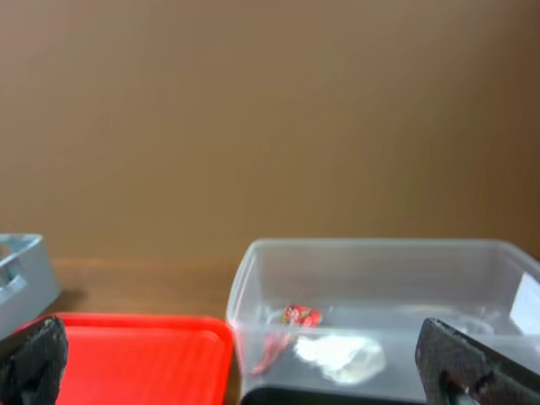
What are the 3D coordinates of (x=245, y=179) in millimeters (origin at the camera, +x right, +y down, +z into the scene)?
(-42, -39, 616)

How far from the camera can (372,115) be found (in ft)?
1.869

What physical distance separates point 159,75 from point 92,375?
0.432m

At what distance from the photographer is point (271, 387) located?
33.2 centimetres

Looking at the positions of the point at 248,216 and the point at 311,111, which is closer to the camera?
the point at 311,111

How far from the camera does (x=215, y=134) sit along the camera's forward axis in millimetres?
592

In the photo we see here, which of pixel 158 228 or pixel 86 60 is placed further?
pixel 158 228

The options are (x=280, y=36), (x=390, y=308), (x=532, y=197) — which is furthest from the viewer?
(x=532, y=197)

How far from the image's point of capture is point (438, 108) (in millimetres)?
561

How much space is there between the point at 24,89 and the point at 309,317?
1.922ft

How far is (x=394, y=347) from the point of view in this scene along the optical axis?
30.8 centimetres

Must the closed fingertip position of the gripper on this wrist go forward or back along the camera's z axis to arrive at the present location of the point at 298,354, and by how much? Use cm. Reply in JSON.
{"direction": "forward", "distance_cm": 22.9}

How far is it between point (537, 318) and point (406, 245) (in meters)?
0.143

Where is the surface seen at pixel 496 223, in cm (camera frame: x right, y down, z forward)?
(36.5, 3.4, 61.6)

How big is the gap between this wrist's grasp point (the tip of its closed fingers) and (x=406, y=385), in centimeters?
28.8

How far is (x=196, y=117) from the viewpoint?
0.584 metres

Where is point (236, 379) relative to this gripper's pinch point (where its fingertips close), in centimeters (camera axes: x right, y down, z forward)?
(-2.9, 15.9, 30.1)

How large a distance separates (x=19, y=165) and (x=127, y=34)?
318mm

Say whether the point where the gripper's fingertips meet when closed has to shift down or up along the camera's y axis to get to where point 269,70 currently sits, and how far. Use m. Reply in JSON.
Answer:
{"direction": "up", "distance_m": 0.236}

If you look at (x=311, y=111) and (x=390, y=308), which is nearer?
(x=390, y=308)

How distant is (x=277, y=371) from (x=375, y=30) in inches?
18.40

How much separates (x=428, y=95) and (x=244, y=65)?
27.6cm

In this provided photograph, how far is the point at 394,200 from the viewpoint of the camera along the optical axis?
0.614 metres

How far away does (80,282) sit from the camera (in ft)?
1.983

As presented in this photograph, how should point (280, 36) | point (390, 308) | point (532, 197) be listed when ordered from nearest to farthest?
point (390, 308) → point (280, 36) → point (532, 197)

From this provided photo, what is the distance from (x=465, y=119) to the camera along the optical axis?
0.564 meters

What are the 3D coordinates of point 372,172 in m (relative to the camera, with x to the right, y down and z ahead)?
(0.164, -0.048, 0.600)
